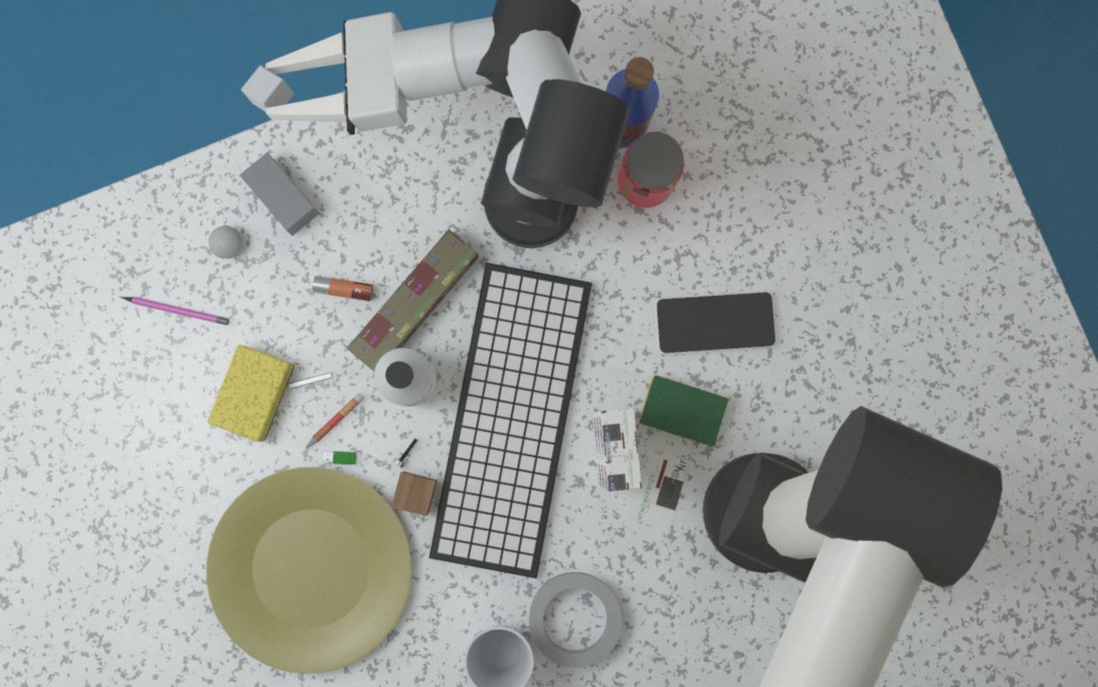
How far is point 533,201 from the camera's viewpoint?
1.358 meters

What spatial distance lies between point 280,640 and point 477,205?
565 millimetres

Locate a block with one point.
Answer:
(414, 493)

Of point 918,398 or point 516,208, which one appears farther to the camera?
point 918,398

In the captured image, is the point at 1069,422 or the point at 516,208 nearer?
the point at 516,208

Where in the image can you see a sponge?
(250, 393)

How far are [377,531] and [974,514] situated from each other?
30.18 inches

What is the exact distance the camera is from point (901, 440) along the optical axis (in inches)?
39.57

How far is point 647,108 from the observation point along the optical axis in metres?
1.434

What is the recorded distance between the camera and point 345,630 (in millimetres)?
1530

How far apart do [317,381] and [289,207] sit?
0.686ft

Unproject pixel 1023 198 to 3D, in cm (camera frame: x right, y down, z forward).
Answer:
(58.1, -17.7, 159.0)

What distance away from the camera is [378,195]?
1.576 m

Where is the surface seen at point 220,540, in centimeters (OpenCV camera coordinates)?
(-38.6, 23.1, 152.8)

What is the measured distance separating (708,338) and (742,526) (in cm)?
29.5

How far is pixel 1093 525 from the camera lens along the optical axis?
156.4cm

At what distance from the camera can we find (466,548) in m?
1.531

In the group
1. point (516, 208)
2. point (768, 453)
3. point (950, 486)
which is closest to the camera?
point (950, 486)

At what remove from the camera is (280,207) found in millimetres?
1531
